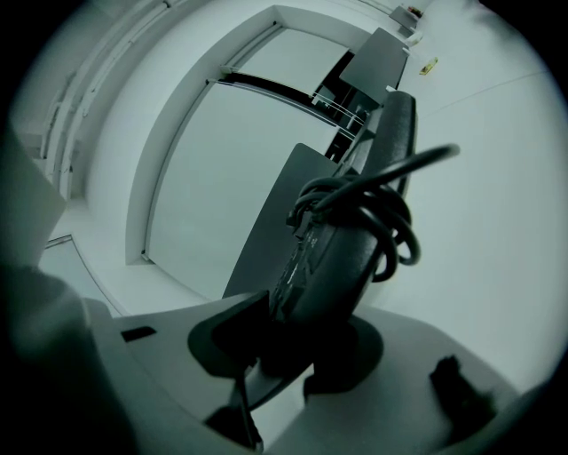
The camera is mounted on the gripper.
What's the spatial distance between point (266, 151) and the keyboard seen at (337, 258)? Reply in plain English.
About 664 mm apart.
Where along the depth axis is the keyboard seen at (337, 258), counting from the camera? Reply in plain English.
That's 62 mm.
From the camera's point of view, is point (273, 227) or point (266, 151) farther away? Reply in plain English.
Point (266, 151) lies farther out.
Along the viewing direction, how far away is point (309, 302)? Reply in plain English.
About 65 mm from the camera.
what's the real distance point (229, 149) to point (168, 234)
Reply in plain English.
About 637 mm.
